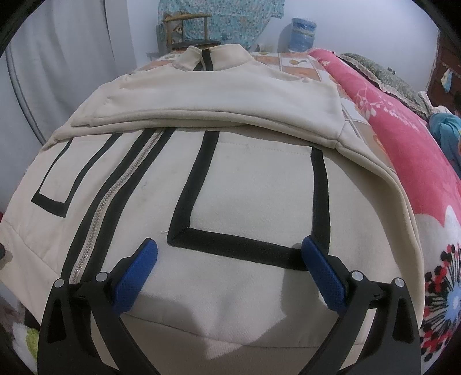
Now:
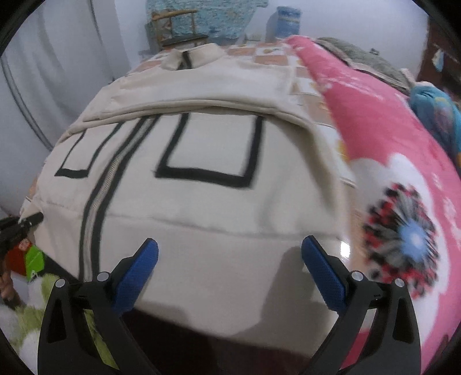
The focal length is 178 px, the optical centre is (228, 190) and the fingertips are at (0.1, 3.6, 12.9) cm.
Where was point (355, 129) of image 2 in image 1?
[412, 174]
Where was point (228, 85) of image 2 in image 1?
[265, 97]
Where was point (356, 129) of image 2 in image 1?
[413, 174]
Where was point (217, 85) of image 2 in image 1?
[250, 95]
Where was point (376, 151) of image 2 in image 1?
[433, 205]
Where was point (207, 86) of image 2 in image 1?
[239, 96]
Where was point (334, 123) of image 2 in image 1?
[393, 166]
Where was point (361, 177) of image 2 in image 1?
[421, 238]
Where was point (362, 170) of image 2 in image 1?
[422, 230]
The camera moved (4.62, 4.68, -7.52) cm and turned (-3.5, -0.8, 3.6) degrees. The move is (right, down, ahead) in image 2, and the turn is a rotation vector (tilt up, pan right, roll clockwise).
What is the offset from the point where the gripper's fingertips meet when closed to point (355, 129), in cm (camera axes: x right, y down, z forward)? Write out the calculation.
Match in image 1: (412, 174)
Lens distortion: too large to triangulate
Estimated depth ≈ 19.9 cm
Right of the camera ≈ 18.5 cm
Down from the camera ≈ -8.9 cm
Offset = (right, down, depth) - fingertips = (18.5, -8.9, 19.9) - (0.1, 3.6, 12.9) = (18.4, -12.5, 7.0) cm
Between the fingers? no
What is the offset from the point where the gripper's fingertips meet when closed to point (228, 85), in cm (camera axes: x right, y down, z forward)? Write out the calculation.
Match in image 1: (265, 97)
Lens distortion: too large to triangulate
Estimated depth ≈ 27.2 cm
Right of the camera ≈ 0.0 cm
Down from the camera ≈ -18.2 cm
Offset = (right, down, depth) - fingertips = (0.0, -18.2, 27.2) - (0.1, 3.6, 12.9) = (-0.1, -21.8, 14.3) cm
Between the fingers? no
